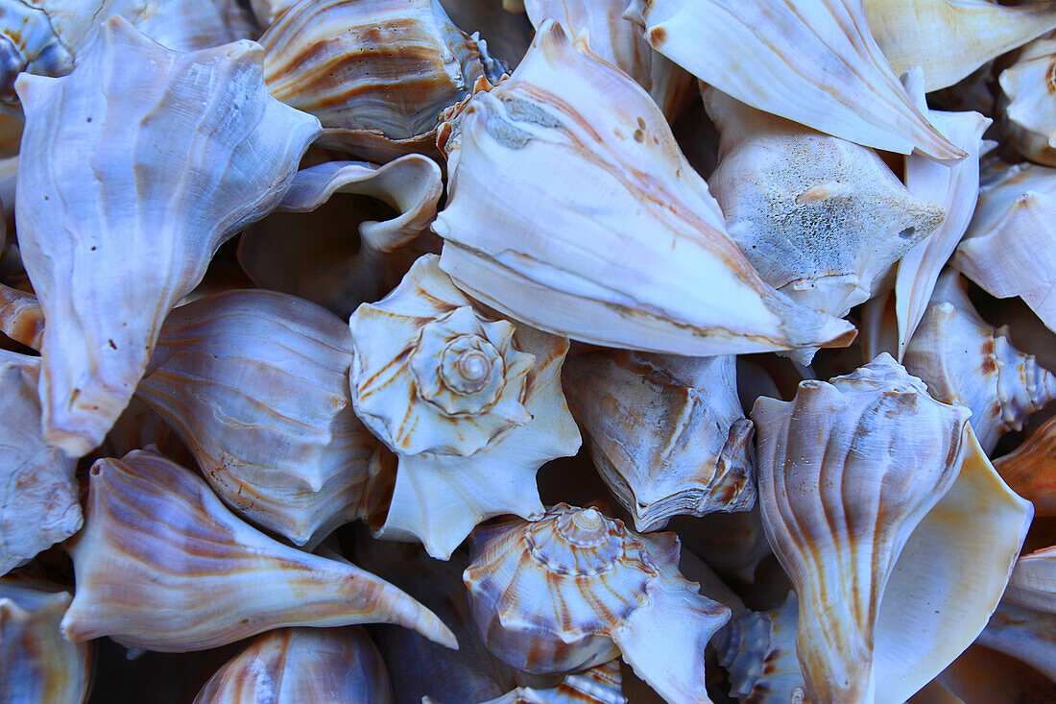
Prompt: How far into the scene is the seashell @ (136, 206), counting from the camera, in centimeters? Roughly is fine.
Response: ~29 centimeters

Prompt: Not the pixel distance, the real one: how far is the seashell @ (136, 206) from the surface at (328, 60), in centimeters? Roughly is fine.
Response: ~10 centimeters

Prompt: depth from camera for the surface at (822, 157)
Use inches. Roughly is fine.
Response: ~13 inches

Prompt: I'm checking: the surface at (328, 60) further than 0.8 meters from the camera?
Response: No

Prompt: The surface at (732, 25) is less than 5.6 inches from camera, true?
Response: No

